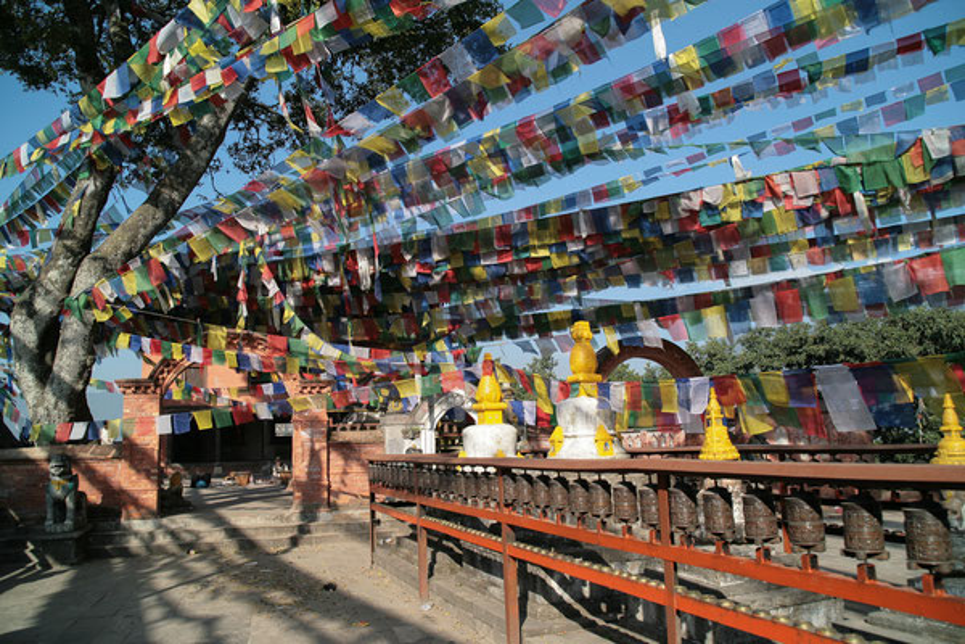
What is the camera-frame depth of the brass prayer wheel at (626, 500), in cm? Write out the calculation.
Edges: (623, 481), (626, 523)
True size parallel to the image plane ≈ 22.5 cm
Size in pixels = √((626 - 623)² + (523 - 481)²) = 42 px
Focal length ≈ 670 px
Distance from the camera = focal length × true size / size in pixels = 670 × 22.5 / 42 = 358.9 cm
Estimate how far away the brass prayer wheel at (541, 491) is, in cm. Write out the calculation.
Edges: (541, 473), (541, 510)
True size parallel to the image plane ≈ 23.3 cm
Size in pixels = 510 - 473 = 37 px
Distance from the camera = focal length × true size / size in pixels = 670 × 23.3 / 37 = 421.9 cm
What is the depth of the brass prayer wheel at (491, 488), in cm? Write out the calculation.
Edges: (491, 474), (493, 502)
True size parallel to the image plane ≈ 21.5 cm
Size in pixels = √((493 - 491)² + (502 - 474)²) = 28 px
Distance from the camera = focal length × true size / size in pixels = 670 × 21.5 / 28 = 514.5 cm
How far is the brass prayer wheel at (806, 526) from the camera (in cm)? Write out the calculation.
Edges: (799, 494), (809, 552)
True size parallel to the image plane ≈ 23.3 cm
Size in pixels = √((809 - 799)² + (552 - 494)²) = 59 px
Distance from the camera = focal length × true size / size in pixels = 670 × 23.3 / 59 = 264.6 cm
